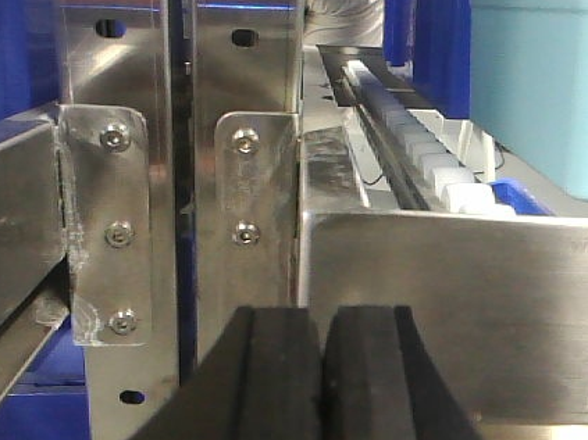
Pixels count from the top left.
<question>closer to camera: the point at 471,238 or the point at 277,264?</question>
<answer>The point at 471,238</answer>
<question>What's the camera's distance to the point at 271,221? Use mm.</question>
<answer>Around 339 mm</answer>
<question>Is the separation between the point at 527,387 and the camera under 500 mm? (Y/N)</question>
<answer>Y</answer>
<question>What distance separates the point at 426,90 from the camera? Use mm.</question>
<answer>Around 654 mm</answer>
